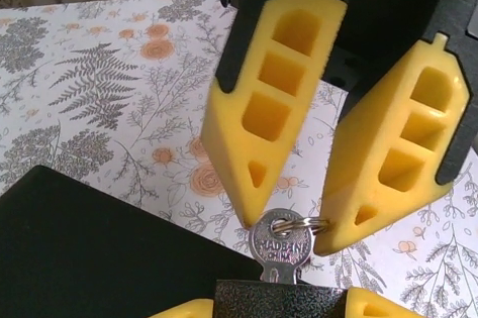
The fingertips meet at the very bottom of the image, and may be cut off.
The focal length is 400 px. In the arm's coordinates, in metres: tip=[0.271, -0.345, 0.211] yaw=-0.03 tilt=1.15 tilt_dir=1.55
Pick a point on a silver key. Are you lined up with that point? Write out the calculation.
Silver key: pixel (282, 251)
Going straight down, the gripper lands at: (274, 315)
Error right in the picture: about 0.003 m
Error up in the picture: about 0.014 m
Picture right, in the arm's axes = (cos(yaw), sin(yaw)) = (cos(-0.03), sin(-0.03)) = (1.000, -0.030)
Picture up, in the arm's axes = (-sin(yaw), cos(yaw)) = (0.030, 1.000)
Move = error right * picture right + error up * picture up = 0.003 * (1.000, -0.030) + 0.014 * (0.030, 1.000) = (0.003, 0.014) m
Target = tip + move = (0.271, -0.345) + (0.003, 0.014) = (0.274, -0.331) m
Length of the move = sqrt(0.003^2 + 0.014^2) = 0.014 m
Lined up (within 0.02 m)? 0.014 < 0.02, so yes
